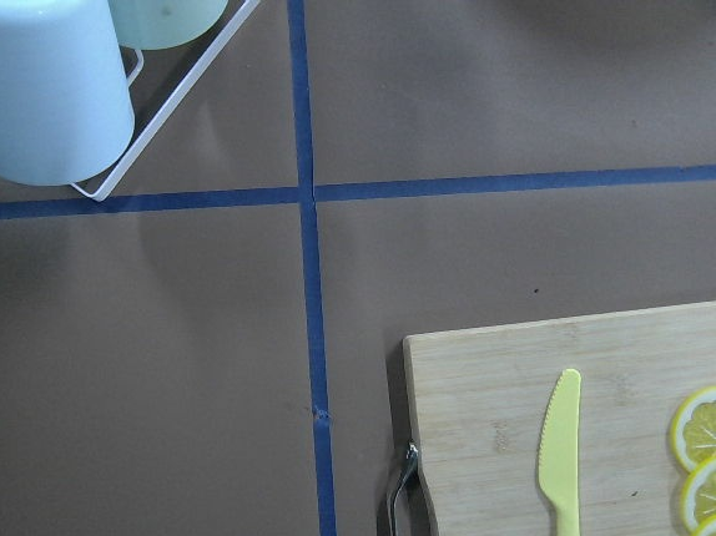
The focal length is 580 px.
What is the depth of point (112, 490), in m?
0.34
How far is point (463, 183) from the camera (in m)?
0.35
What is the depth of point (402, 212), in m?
0.35
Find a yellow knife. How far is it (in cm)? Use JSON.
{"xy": [559, 433], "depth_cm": 33.7}
